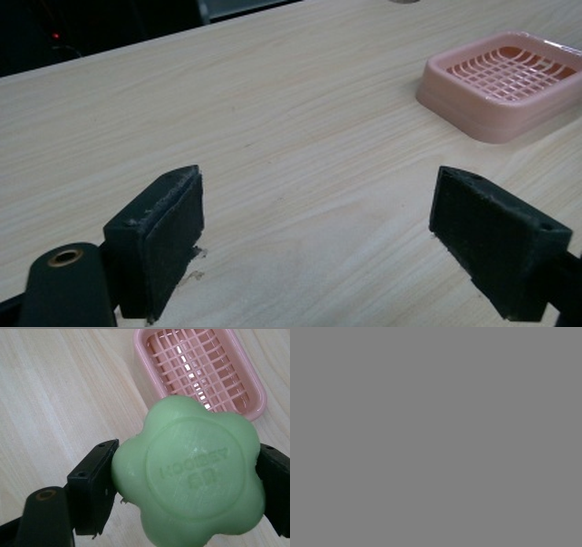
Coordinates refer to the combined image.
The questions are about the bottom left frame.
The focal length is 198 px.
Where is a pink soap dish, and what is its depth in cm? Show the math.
Location: (203, 369)
Edges: (149, 375), (255, 375)
Size in pixels = 255 - 149 = 106 px
Real size: about 9.3 cm
Depth = focal length * real size / size in pixels = 198 * 9.3 / 106 = 17.4 cm
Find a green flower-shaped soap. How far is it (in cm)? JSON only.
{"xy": [189, 475], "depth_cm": 6.8}
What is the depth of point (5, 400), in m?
0.20
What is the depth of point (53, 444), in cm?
19.5
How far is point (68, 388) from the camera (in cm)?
19.9
